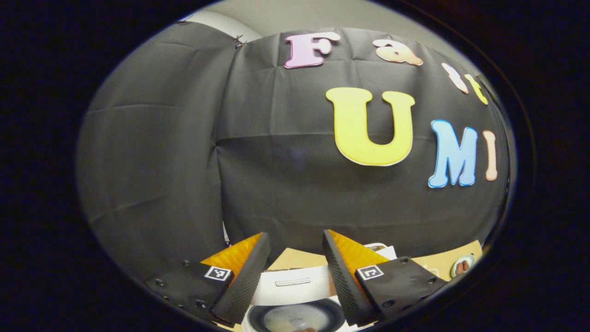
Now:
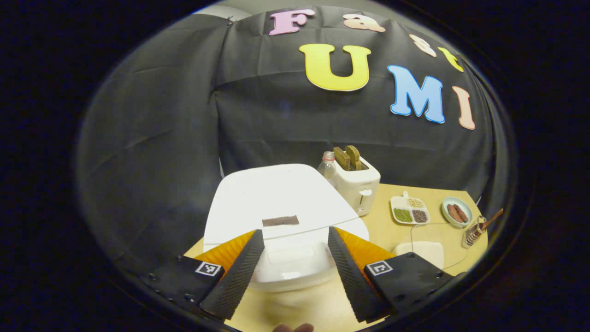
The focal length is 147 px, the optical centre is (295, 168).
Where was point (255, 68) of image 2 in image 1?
[266, 121]
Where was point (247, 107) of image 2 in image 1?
[256, 175]
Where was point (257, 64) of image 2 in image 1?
[270, 115]
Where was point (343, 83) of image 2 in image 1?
[382, 154]
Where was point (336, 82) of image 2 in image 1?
[373, 153]
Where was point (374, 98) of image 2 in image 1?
[412, 170]
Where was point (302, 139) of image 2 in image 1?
[323, 222]
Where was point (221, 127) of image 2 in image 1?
[225, 192]
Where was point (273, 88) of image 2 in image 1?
[290, 155]
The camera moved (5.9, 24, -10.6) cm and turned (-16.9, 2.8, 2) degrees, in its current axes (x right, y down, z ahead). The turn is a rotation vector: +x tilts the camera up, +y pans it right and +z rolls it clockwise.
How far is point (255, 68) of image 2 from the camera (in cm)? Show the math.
Same point in image 1: (266, 121)
Lens distortion: too large to triangulate
Estimated depth ≈ 58.9 cm
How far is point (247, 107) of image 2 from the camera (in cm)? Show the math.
Same point in image 1: (256, 175)
Lens distortion: too large to triangulate
Estimated depth ≈ 70.5 cm
